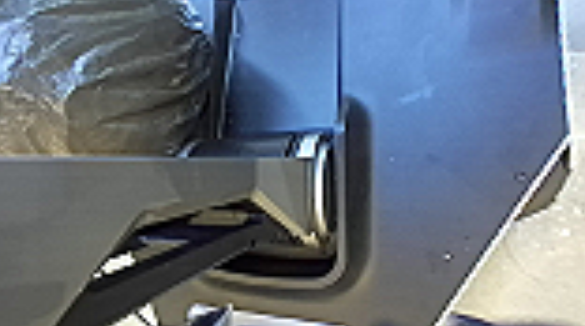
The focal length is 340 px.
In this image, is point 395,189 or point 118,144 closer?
point 118,144

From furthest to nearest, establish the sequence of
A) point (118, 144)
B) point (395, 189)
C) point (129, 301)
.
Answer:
point (395, 189), point (118, 144), point (129, 301)

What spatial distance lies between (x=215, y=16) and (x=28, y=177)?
1.586ft

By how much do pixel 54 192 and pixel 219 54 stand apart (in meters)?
0.441

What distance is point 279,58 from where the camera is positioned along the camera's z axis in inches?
19.89

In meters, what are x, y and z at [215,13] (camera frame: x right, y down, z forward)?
(-0.121, -0.237, 0.535)

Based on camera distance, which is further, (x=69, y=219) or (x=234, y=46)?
(x=234, y=46)

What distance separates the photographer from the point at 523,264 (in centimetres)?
57.2

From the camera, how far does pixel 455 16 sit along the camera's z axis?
0.385 metres

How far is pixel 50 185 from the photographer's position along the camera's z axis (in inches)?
4.64

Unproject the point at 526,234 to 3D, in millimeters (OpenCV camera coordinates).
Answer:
(399, 122, 578)

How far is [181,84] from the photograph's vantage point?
0.366m

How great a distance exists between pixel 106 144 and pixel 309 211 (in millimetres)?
202

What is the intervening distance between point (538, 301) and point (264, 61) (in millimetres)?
594

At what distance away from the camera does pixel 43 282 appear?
12.0cm

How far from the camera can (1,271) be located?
4.25 inches

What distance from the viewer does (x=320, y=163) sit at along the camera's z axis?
331mm

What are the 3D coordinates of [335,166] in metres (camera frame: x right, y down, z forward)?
(0.045, 0.004, 0.358)

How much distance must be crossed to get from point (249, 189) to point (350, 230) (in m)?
0.168

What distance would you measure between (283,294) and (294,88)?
27.8 cm

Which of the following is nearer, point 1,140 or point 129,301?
point 129,301

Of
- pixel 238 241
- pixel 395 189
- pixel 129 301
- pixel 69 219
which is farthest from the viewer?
pixel 395 189

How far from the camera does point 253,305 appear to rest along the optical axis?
424 millimetres
